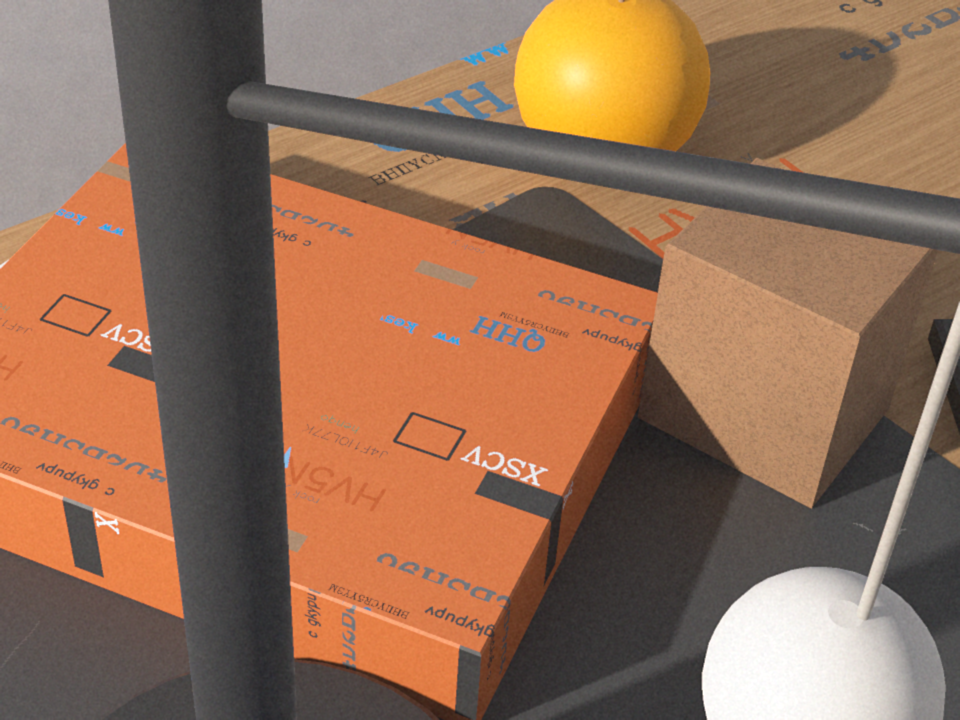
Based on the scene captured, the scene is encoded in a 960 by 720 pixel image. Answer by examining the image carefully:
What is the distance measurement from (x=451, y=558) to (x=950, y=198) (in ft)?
1.064

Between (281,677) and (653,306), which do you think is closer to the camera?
(281,677)

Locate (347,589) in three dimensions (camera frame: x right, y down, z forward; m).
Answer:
(-0.039, 0.067, 0.485)

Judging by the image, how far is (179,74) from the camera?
0.261 m

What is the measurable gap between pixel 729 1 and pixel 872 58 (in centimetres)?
7.6

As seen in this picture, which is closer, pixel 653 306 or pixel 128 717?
pixel 128 717

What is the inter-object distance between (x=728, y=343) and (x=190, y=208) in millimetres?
299

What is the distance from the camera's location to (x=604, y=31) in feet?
2.132

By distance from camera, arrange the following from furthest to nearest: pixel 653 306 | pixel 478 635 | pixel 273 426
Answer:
pixel 653 306 > pixel 478 635 > pixel 273 426

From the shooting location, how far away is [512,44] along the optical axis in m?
0.768

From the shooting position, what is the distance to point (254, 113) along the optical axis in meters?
0.263

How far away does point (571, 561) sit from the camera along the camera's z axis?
547mm

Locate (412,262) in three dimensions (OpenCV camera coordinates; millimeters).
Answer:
(-24, -35, 592)

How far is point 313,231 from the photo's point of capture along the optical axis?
60.2 cm

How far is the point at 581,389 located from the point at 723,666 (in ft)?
1.032

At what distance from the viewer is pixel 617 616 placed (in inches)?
20.92

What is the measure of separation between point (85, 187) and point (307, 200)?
0.269 ft

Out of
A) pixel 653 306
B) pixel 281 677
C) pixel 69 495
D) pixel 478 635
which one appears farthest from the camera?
pixel 653 306

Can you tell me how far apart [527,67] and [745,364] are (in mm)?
182

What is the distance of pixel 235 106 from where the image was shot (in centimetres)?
26.6

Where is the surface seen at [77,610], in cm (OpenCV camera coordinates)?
(-12.7, 7.9, 52.3)

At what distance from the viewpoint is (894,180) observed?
2.318 ft

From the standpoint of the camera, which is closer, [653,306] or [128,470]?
[128,470]
